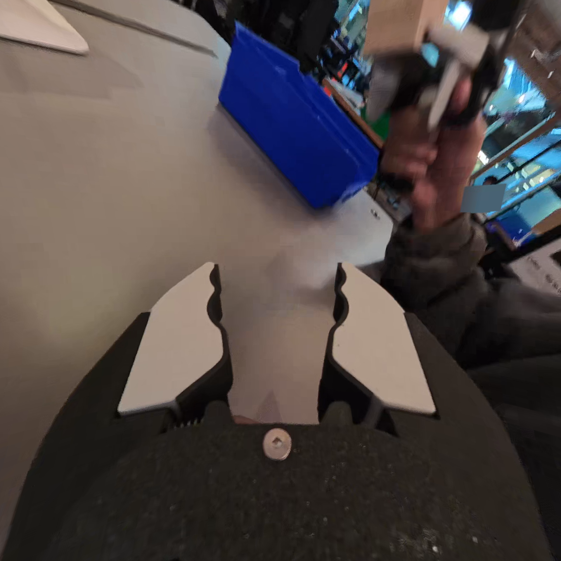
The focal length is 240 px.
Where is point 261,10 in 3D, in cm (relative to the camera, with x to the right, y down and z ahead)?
(-21.3, -309.4, 270.1)

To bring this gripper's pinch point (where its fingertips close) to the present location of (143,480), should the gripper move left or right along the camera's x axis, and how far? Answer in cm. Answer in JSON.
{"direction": "left", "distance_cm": 2.4}

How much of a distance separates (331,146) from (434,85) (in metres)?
0.137

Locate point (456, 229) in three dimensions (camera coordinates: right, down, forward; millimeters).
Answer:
(212, -61, 282)

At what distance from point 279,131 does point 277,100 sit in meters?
0.039

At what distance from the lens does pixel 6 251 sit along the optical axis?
0.142 meters

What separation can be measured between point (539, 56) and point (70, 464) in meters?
7.373

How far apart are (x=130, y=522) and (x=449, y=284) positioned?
0.403 metres

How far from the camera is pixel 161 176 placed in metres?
0.246

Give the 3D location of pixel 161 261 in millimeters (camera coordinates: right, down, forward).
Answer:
(-100, -16, 197)

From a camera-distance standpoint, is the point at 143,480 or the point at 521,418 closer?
the point at 143,480

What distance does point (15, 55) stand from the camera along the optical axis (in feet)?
0.717

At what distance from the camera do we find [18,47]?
0.739 ft

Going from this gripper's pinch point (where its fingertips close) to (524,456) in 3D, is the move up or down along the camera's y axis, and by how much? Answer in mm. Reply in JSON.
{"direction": "down", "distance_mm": 178}

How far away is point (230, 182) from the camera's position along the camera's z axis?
12.35 inches

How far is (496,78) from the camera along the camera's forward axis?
20.2cm

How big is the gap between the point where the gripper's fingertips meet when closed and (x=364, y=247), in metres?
0.362

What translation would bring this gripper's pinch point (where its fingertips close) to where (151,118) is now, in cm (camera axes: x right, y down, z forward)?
(-15.6, -18.8, 14.3)

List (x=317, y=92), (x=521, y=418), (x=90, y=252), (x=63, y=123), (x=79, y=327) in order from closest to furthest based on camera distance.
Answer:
(x=79, y=327) < (x=90, y=252) < (x=63, y=123) < (x=521, y=418) < (x=317, y=92)

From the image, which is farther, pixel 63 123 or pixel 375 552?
pixel 63 123

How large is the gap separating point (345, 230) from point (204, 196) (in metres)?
0.277

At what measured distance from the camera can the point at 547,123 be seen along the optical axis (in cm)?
448.9

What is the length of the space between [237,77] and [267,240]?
0.292 m

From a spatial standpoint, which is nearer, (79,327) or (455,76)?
(79,327)

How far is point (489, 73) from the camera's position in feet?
0.645

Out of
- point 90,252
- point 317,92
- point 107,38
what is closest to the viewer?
point 90,252

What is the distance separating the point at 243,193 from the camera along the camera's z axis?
1.038 ft
